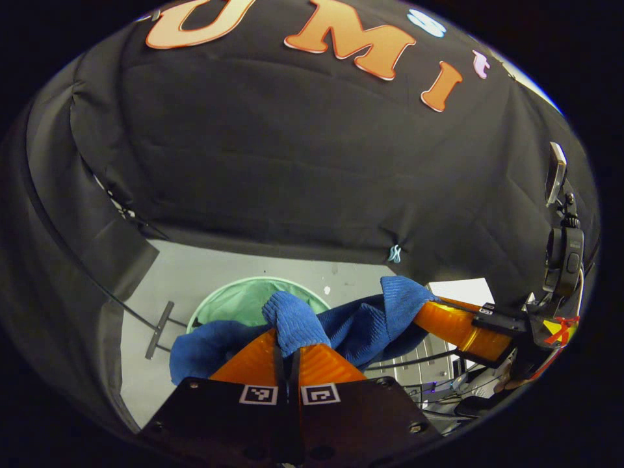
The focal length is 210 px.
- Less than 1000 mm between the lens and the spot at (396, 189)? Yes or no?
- yes
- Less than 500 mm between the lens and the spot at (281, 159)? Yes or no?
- no
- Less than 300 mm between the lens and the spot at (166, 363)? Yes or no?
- no
